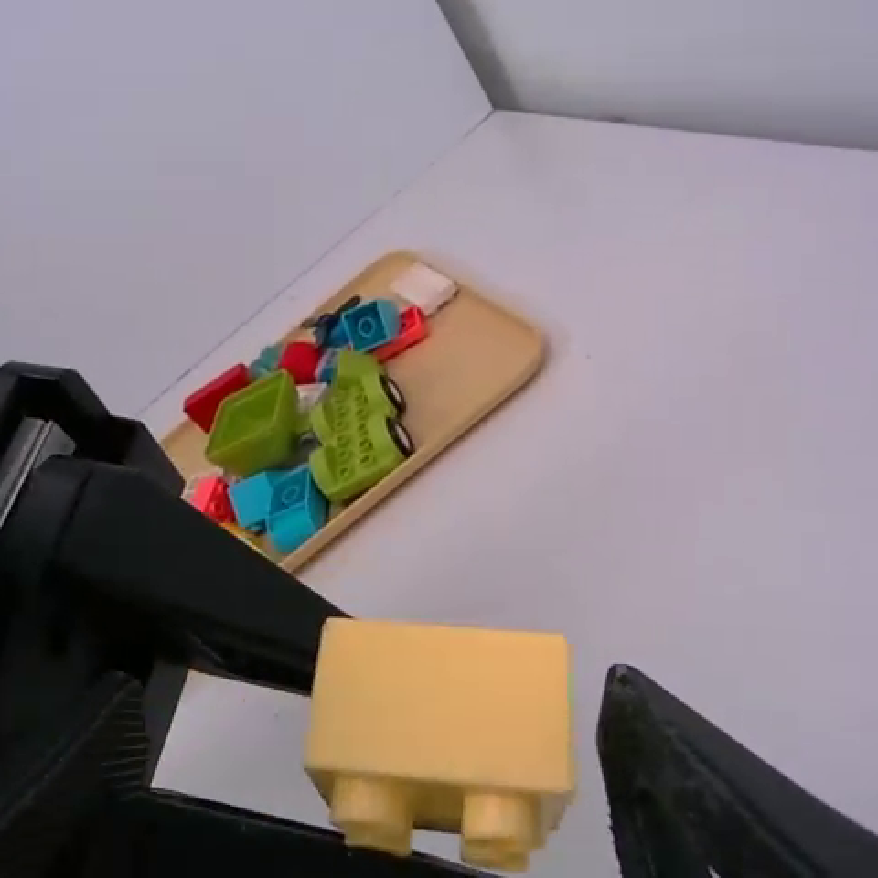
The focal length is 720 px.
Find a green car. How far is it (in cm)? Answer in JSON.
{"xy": [359, 438], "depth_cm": 44.9}
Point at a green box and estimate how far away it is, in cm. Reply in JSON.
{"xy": [256, 427], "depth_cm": 49.9}
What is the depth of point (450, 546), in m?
0.380
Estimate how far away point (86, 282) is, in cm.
66.7
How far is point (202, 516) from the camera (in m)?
0.116
